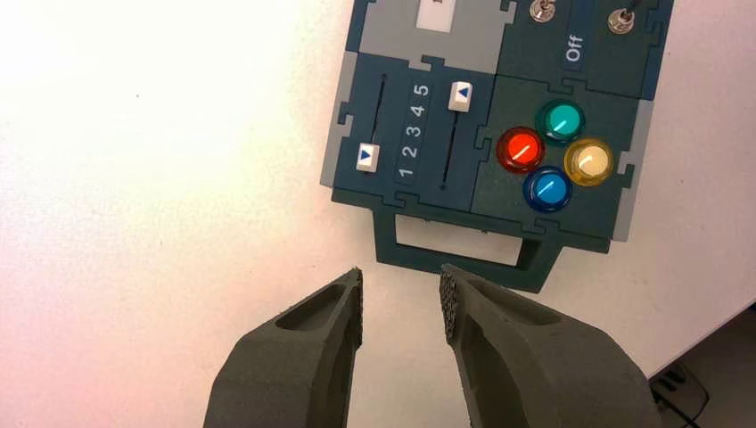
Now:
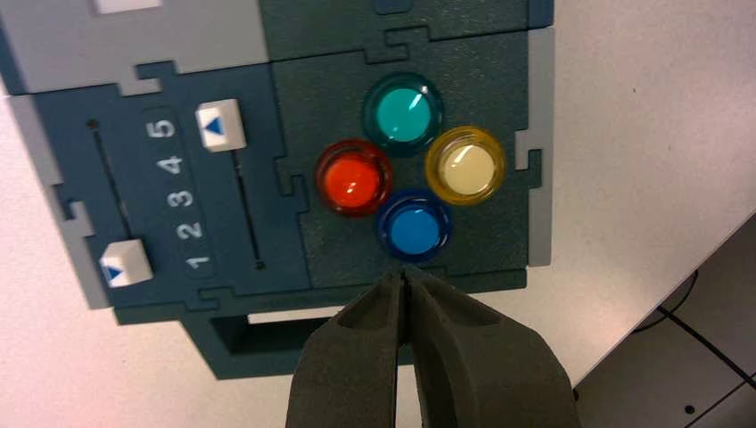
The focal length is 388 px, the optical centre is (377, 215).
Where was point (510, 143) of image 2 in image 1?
[617, 156]
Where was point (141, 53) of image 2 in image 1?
[429, 50]
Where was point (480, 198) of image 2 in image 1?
[592, 183]
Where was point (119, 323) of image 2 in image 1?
[333, 199]
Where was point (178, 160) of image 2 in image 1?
[422, 109]
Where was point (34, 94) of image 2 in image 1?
[359, 52]
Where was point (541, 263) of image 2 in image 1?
[621, 239]
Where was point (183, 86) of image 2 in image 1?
[443, 73]
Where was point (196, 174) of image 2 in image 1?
[429, 120]
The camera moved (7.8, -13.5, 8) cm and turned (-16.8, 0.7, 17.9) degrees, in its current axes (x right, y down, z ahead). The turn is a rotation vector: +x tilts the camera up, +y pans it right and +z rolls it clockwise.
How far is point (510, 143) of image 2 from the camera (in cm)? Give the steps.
Same point in image 1: (617, 156)
Lens distortion: small
With the camera's turn undone = (617, 156) rotated by (16.8, -0.7, -17.9) degrees = (588, -50)
Parallax in y = -50 - 143 = -193 px
Pixels from centre = -50 - 215 = -265 px
Depth = (focal length * move down - pixels from centre * move ahead) / parallax = (388 * (-13.5) - (-265) * 8) / (-193) = (-5238 - (-2120)) / (-193) = -3118 / (-193) = 16.2 cm
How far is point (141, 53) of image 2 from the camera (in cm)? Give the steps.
Same point in image 1: (429, 50)
Lens distortion: small
With the camera's turn undone = (429, 50) rotated by (16.8, -0.7, -17.9) degrees = (350, -116)
Parallax in x = 350 - 141 = 209 px
Pixels from centre = 350 - 377 = -27 px
Depth = (focal length * move right - pixels from centre * move ahead) / parallax = (388 * 7.8 - (-27) * 8) / 209 = (3026.4 - (-216)) / 209 = 3242.4 / 209 = 15.5 cm
